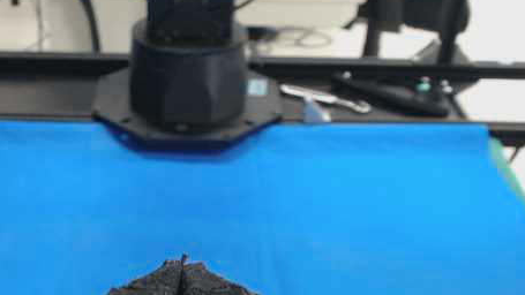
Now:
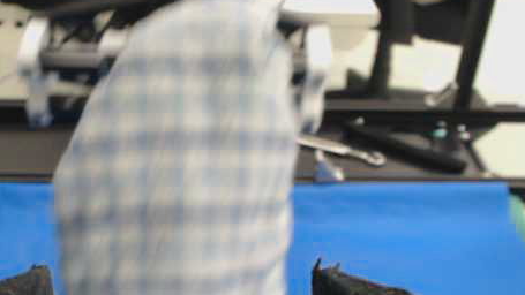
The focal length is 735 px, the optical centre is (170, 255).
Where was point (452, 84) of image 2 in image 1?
[435, 40]
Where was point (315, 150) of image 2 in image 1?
[304, 98]
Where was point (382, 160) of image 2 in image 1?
[368, 108]
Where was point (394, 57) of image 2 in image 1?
[382, 45]
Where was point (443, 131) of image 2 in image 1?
[427, 86]
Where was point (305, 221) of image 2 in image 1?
[293, 157]
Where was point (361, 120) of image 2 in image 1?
[349, 74]
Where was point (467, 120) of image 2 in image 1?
[450, 75]
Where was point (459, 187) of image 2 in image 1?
[441, 128]
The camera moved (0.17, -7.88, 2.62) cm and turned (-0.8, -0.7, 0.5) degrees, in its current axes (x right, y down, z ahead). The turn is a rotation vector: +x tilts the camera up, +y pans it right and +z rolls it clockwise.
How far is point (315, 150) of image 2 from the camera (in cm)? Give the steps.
Match in image 1: (304, 98)
Lens distortion: small
With the camera's turn undone = (304, 98) rotated by (0.8, 0.7, -0.5) degrees = (312, 86)
Parallax in y = 86 - 150 = -64 px
Pixels from centre = 86 - 255 = -169 px
Depth = (focal length * move down - pixels from centre * move ahead) / parallax = (735 * (-7.88) - (-169) * 2.62) / (-64) = (-5791.8 - (-442.78)) / (-64) = -5349.02 / (-64) = 83.6 cm
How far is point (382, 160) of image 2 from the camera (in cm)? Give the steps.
Match in image 1: (368, 108)
Lens distortion: small
With the camera's turn undone = (368, 108) rotated by (0.8, 0.7, -0.5) degrees = (377, 95)
Parallax in y = 95 - 160 = -65 px
Pixels from centre = 95 - 255 = -160 px
Depth = (focal length * move down - pixels from centre * move ahead) / parallax = (735 * (-7.88) - (-160) * 2.62) / (-65) = (-5791.8 - (-419.2)) / (-65) = -5372.6 / (-65) = 82.7 cm
